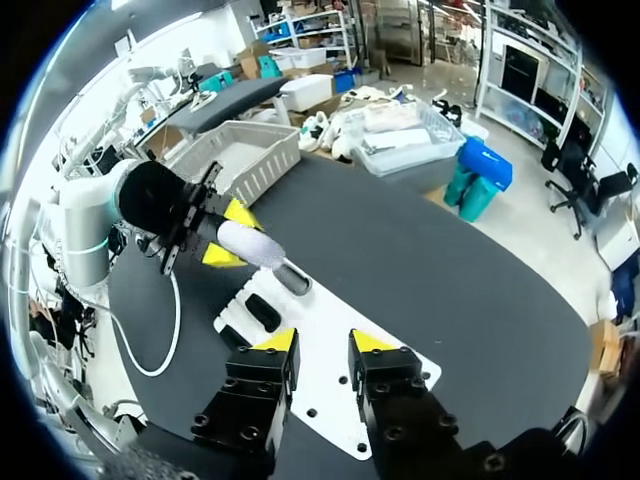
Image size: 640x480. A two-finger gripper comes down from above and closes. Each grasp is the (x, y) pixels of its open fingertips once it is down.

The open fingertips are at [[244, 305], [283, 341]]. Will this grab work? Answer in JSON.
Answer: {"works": true}

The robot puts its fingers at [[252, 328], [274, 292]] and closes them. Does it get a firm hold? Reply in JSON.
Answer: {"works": true}

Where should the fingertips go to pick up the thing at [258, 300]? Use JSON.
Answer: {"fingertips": [[256, 327], [279, 302]]}

